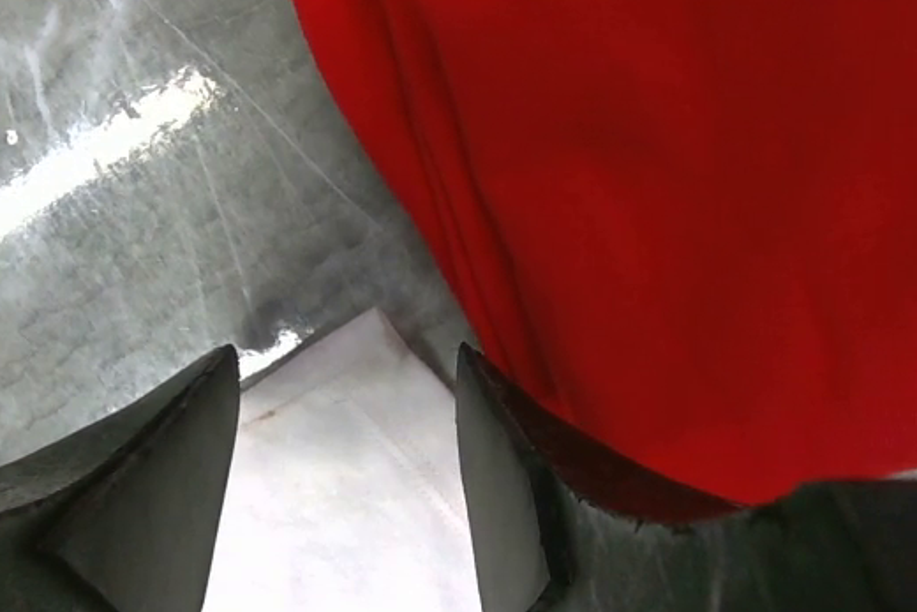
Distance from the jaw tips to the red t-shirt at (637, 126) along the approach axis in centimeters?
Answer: About 1.4 cm.
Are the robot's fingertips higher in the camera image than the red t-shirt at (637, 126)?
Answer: No.
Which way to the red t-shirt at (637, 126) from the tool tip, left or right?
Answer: Right.
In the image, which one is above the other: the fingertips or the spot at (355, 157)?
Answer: The spot at (355, 157).
